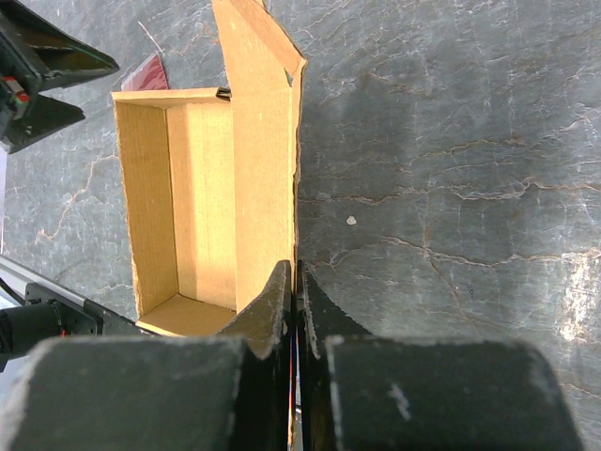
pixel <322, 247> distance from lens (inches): 10.9
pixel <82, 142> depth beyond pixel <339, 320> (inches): 15.1
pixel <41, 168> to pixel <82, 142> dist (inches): 4.7
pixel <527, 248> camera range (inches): 8.1
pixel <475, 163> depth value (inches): 8.7
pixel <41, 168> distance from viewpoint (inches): 21.0
